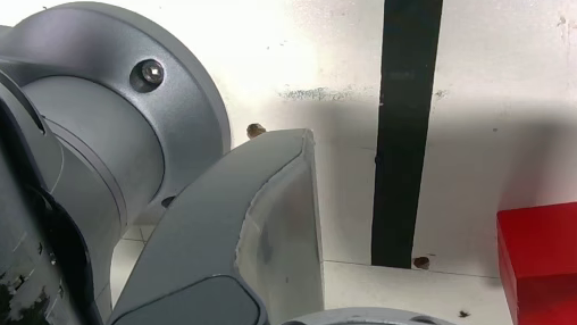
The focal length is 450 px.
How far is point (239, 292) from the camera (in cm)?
7.2
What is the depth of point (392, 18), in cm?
15.9
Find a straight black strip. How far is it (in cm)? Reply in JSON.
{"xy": [408, 94], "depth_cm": 17.3}
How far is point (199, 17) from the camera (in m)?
0.17
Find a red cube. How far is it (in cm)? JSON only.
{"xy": [562, 266], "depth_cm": 16.4}
